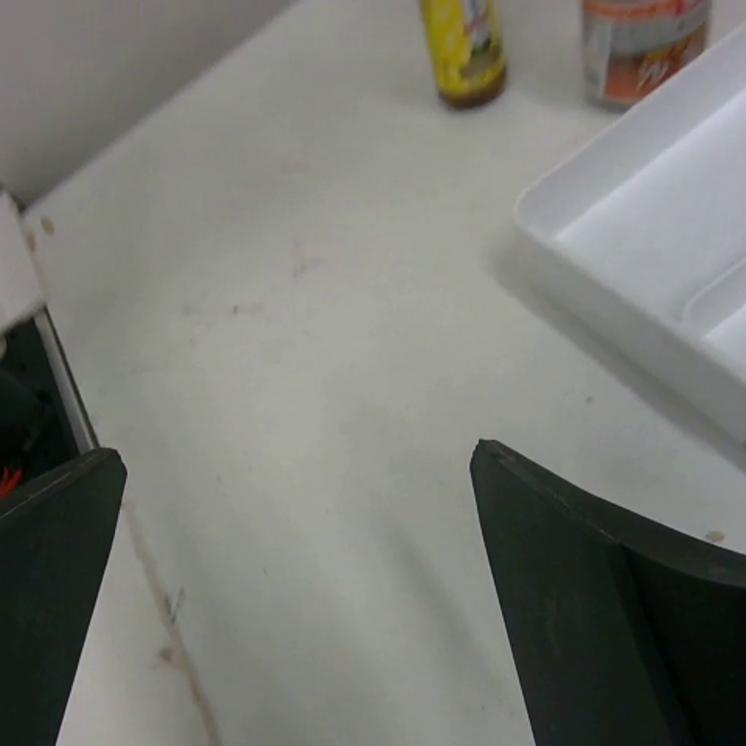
To bring the tool in line with the small yellow-brown bottle located at (460, 27), nudge it right.
The along-axis distance from the fingertips to the small yellow-brown bottle located at (460, 27) works out to 289 mm.
